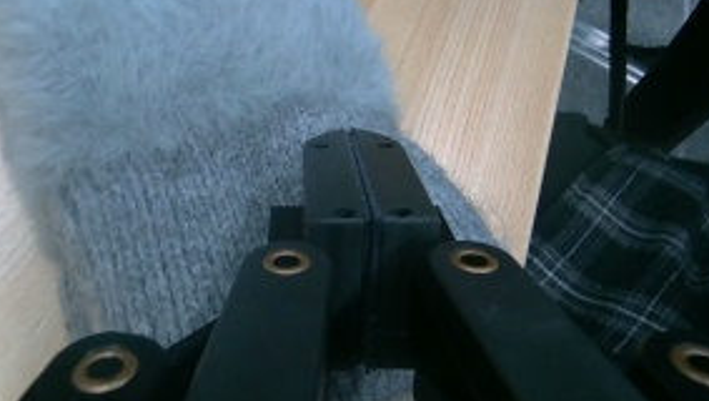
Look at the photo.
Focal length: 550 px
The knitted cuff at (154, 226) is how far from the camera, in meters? 0.119 meters
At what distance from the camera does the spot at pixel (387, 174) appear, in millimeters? 105 millimeters
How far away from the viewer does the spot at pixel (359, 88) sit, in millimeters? 183 millimeters
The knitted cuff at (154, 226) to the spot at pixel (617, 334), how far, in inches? 9.2 inches
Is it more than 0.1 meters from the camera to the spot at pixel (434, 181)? Yes
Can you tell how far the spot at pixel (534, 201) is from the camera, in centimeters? 19.7 centimeters
